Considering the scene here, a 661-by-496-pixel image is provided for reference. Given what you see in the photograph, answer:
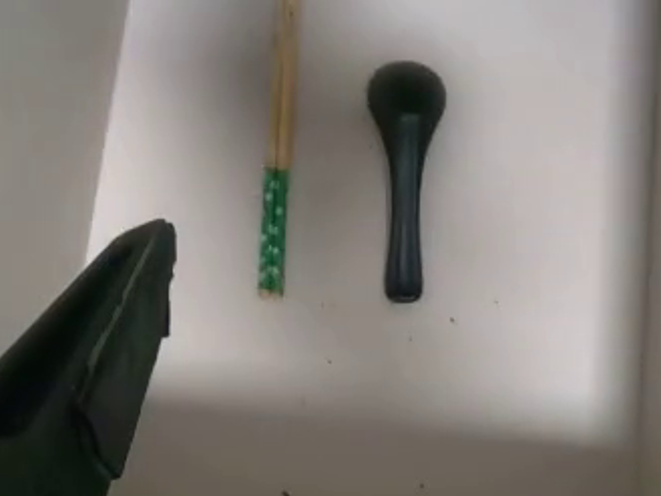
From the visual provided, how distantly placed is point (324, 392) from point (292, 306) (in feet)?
0.179

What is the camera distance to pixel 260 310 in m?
0.397

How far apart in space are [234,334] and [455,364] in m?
0.133

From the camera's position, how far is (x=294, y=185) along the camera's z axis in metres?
0.408

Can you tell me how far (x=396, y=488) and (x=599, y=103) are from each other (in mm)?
263

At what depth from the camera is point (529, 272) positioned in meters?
0.393

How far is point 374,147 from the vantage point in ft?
1.349

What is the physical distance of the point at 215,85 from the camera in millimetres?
416

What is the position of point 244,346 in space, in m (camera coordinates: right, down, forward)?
(-0.050, 0.058, 0.394)

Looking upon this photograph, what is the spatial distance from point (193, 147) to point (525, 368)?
240 mm

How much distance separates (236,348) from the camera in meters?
0.394

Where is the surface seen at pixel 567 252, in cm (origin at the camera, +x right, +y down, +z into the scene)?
(14.5, 0.2, 39.2)

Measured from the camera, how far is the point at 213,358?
0.392 meters

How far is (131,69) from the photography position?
1.332ft
